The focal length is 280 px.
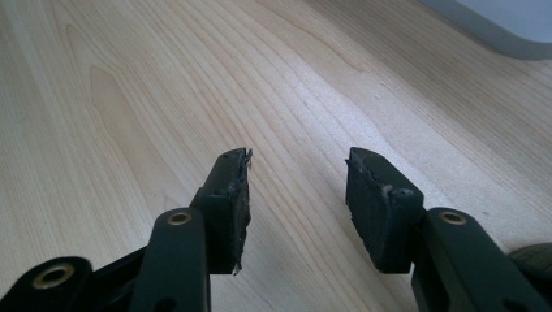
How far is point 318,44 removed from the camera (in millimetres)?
162

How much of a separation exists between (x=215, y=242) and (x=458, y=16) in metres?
0.155

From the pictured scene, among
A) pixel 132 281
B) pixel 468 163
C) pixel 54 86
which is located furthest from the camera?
pixel 54 86

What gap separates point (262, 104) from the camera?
161mm

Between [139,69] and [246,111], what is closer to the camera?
[246,111]

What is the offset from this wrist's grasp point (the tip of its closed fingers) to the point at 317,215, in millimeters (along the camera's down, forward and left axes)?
(22, 23, -11)

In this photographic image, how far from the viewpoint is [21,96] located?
0.740ft

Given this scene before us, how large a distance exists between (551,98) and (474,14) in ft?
0.164

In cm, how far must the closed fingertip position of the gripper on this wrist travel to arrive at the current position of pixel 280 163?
3.6

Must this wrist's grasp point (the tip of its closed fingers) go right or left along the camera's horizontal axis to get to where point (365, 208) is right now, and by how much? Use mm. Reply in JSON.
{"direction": "right", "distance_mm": 19}

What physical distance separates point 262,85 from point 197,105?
0.043 metres

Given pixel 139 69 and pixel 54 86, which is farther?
pixel 54 86

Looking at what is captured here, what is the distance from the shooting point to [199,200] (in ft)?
0.241

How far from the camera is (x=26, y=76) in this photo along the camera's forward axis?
23.1 centimetres

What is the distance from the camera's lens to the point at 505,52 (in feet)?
0.431

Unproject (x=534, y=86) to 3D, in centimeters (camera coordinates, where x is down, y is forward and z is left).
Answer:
(-3.1, 12.5, -11.5)

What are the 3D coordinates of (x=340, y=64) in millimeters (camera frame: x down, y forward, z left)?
(-50, 155, -35)

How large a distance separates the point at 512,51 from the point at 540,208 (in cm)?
7.1

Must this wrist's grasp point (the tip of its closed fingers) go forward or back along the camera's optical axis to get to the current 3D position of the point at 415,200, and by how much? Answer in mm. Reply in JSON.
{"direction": "back", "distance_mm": 42}

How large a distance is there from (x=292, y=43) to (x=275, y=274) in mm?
128

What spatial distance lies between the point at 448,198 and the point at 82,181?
8.22 inches

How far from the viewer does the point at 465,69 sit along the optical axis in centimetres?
13.5

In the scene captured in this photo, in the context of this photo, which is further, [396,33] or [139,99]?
[139,99]

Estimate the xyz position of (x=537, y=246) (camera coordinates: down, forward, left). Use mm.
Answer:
(35, 109, -101)

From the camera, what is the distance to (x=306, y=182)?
5.55 inches

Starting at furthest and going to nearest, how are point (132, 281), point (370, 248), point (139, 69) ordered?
point (139, 69), point (370, 248), point (132, 281)

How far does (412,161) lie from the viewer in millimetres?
130
